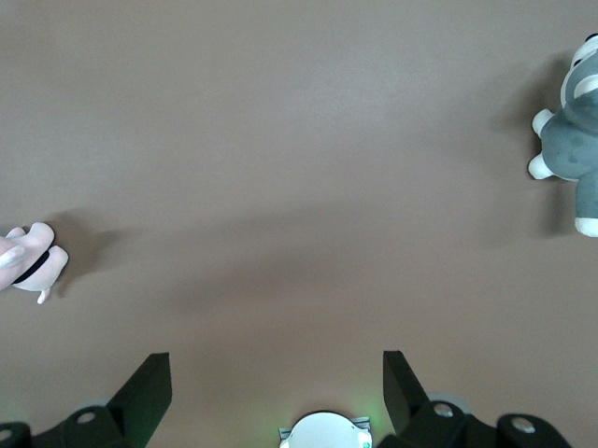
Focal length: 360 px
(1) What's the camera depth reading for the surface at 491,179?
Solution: Roughly 610 millimeters.
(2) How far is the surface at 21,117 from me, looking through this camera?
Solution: Roughly 626 millimeters.
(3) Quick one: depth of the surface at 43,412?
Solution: Roughly 763 millimeters.
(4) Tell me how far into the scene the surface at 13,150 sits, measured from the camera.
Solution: Roughly 639 millimeters.
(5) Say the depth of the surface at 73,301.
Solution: Roughly 701 millimeters.
